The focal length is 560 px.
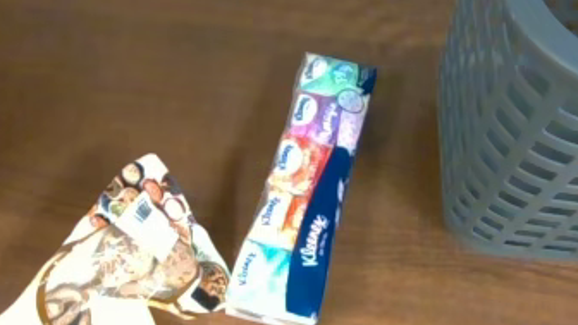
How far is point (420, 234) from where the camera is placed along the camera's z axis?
1.716ft

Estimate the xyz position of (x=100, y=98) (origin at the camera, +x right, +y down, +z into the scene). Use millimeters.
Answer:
(-201, -67, 588)

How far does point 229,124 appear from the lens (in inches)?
22.76

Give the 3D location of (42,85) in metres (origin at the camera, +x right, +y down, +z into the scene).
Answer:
(-0.268, -0.084, 0.594)

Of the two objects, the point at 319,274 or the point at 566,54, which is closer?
the point at 566,54

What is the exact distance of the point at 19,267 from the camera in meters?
0.483

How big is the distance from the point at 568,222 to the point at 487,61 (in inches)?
5.50

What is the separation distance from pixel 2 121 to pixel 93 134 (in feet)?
0.327

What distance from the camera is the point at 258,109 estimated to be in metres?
0.591

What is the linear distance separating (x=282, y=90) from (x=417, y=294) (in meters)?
0.254

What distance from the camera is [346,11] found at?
674 mm

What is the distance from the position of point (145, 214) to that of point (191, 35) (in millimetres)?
272

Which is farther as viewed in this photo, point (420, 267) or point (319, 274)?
point (420, 267)

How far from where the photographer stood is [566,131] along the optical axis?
32.8cm

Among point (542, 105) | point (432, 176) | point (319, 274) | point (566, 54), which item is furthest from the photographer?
point (432, 176)

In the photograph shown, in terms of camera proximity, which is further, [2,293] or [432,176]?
[432,176]

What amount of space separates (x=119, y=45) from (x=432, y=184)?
1.223 ft

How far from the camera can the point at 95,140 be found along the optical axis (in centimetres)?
55.9

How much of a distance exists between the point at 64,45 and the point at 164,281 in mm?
329

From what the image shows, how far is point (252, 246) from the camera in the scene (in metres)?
0.445

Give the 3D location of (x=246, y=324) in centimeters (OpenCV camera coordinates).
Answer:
(-3.6, 13.8, 46.8)

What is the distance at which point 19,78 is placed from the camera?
23.54 inches

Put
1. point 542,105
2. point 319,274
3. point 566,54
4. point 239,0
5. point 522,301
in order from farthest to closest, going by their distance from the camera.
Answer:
1. point 239,0
2. point 522,301
3. point 319,274
4. point 542,105
5. point 566,54
